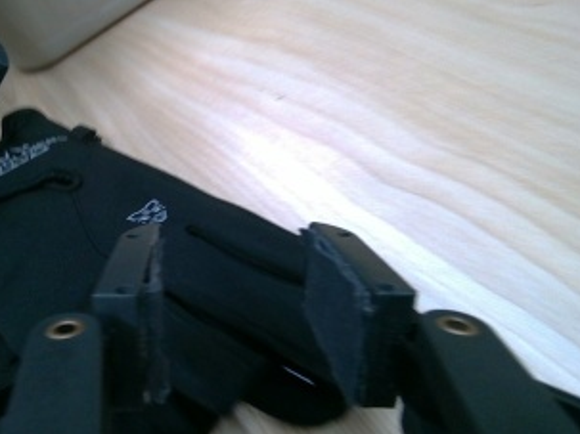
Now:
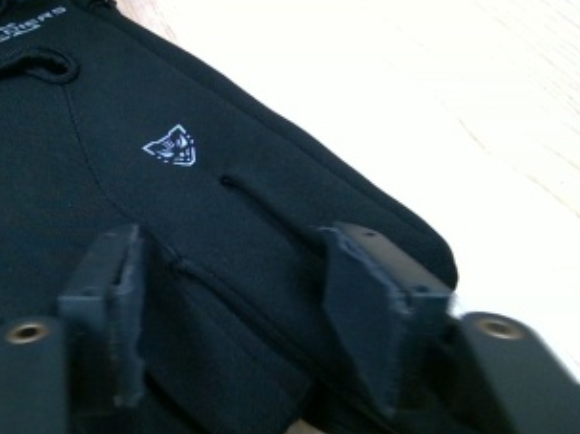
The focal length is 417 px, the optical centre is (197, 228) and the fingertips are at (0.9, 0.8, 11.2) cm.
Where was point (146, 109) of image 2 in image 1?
[129, 195]
